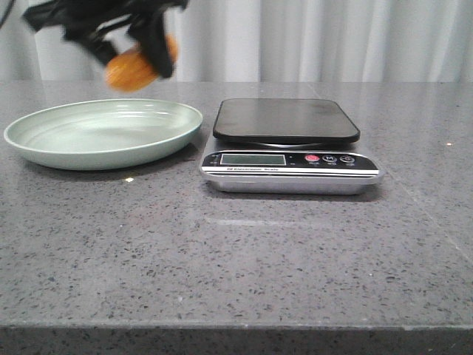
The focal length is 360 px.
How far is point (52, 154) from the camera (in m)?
0.303
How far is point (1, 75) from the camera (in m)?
0.779
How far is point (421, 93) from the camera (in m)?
0.791
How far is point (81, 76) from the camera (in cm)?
80.2
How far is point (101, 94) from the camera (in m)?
0.863
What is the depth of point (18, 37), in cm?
80.7
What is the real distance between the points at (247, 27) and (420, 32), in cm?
37.9
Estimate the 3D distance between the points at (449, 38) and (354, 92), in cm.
20.5
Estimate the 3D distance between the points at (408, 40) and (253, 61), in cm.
35.3
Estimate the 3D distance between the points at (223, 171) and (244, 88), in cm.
50.9
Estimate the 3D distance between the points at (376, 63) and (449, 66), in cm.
15.2
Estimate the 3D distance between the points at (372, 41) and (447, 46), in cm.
15.2
